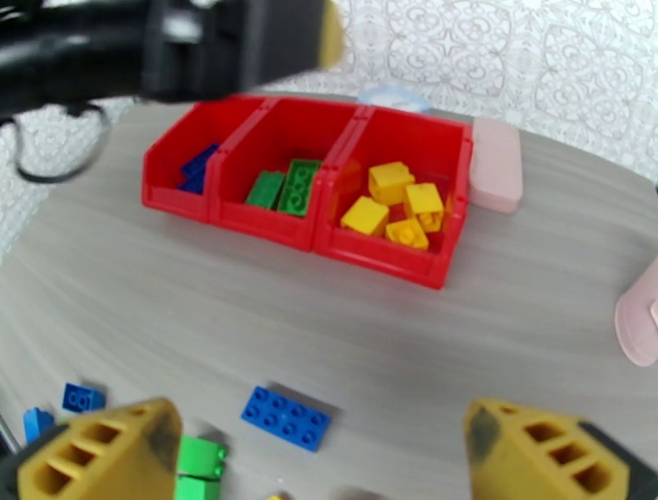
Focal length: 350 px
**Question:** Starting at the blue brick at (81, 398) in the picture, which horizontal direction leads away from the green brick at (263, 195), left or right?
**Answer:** Left

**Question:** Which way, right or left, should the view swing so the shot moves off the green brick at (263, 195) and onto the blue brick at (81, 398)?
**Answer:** Left

